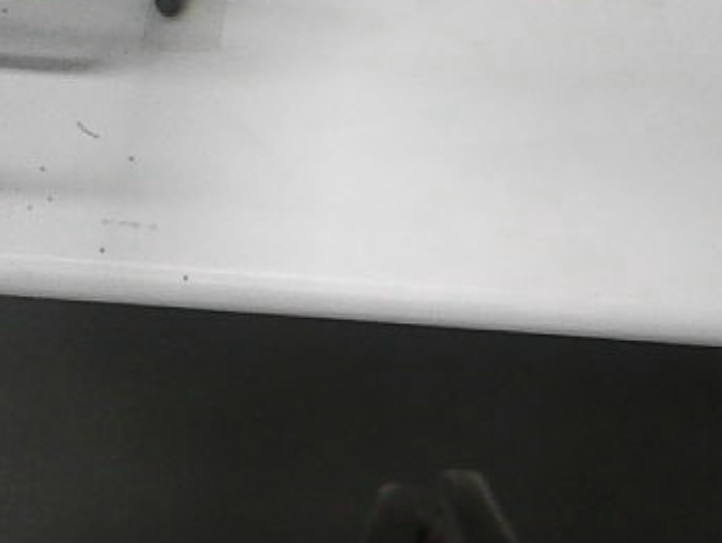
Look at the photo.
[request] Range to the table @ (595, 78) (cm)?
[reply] 39.6
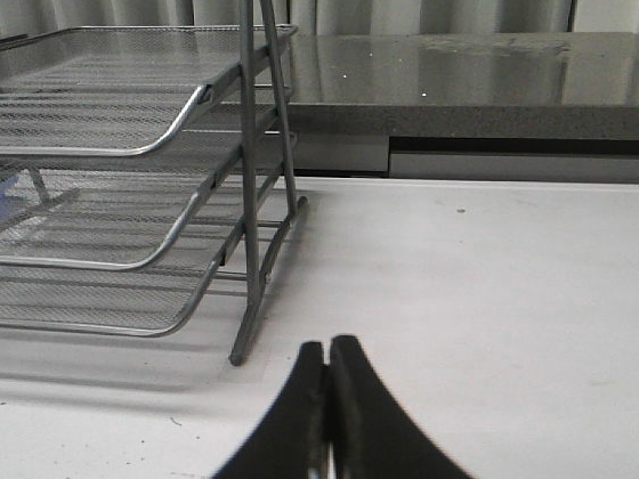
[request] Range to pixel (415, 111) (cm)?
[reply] 65.1
